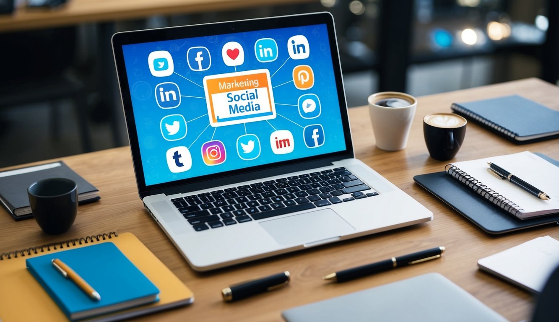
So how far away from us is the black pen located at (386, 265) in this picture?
~106.2 centimetres
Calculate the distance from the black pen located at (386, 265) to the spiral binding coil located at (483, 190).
~22.4 centimetres
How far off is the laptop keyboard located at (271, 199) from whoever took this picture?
~119.1 centimetres
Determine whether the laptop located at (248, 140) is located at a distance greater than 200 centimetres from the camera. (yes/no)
no
